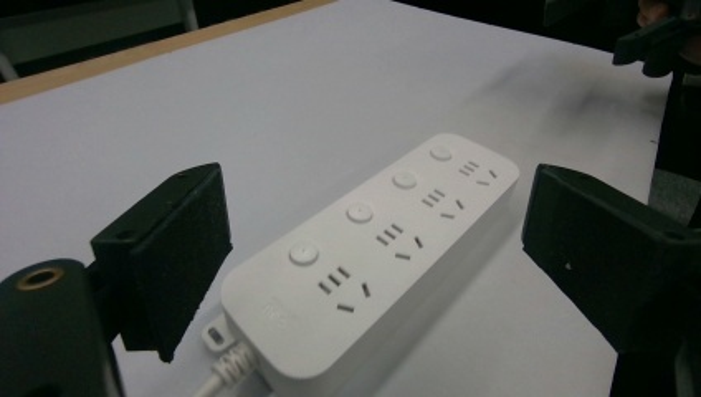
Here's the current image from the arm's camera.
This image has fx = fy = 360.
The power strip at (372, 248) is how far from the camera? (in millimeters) Its depth is about 191mm.
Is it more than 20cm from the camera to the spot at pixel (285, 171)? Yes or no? Yes
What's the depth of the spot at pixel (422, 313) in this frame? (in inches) I'd estimate 7.7in.
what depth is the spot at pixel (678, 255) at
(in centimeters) It's roughly 6.3cm from the lens.
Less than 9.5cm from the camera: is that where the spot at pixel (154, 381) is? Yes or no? No
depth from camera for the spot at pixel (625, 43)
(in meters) Maybe 0.268m.
